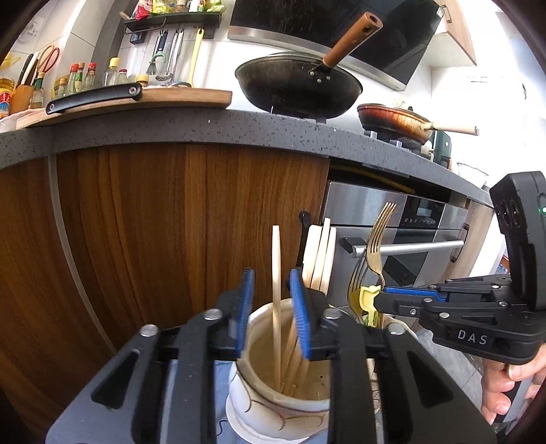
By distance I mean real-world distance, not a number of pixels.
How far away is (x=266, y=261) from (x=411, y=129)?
0.64 m

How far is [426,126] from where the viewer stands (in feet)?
1.67

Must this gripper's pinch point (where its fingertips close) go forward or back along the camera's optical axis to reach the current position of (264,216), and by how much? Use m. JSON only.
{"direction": "forward", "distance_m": 0.193}

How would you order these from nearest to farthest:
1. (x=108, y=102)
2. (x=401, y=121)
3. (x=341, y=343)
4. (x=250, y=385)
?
(x=341, y=343), (x=250, y=385), (x=108, y=102), (x=401, y=121)

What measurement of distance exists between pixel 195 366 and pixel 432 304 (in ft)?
0.47

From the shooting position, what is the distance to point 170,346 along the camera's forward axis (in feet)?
0.21

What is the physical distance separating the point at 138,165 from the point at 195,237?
0.466 ft

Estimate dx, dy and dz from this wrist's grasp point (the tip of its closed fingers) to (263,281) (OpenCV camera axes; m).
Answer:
(-0.012, 0.069, 0.242)

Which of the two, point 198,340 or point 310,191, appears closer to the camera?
point 198,340

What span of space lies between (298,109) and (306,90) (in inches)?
2.76

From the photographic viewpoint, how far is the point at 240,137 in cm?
24.3

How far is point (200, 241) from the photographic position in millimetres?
315

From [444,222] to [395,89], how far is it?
0.81 metres

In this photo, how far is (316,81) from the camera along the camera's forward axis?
0.38 m

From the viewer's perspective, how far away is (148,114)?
202 millimetres

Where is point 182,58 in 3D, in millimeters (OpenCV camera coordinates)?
(-348, -655, 588)

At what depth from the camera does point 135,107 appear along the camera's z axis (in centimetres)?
18.2

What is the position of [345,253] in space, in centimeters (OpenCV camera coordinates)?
(14.9, 5.9, 39.4)

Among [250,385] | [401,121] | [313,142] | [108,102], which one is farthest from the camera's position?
[401,121]

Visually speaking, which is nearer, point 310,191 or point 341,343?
point 341,343

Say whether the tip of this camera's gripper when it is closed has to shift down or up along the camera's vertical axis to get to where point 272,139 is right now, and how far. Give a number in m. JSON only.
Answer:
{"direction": "up", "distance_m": 0.142}

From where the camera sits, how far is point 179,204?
11.22 inches

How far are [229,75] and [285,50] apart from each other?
272 millimetres

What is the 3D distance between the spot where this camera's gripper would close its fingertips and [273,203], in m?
0.20

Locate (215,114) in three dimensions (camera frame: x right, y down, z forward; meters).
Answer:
(-0.067, -0.133, 0.224)

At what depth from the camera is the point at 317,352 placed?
0.206 ft
